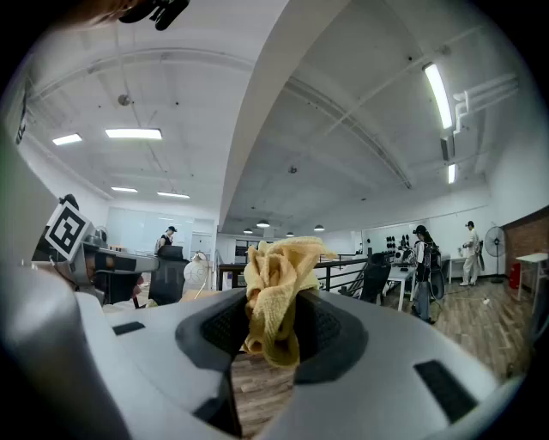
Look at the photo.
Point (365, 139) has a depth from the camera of 6.8 ft.
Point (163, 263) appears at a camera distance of 3.8 ft.
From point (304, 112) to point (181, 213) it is 17.5 ft.
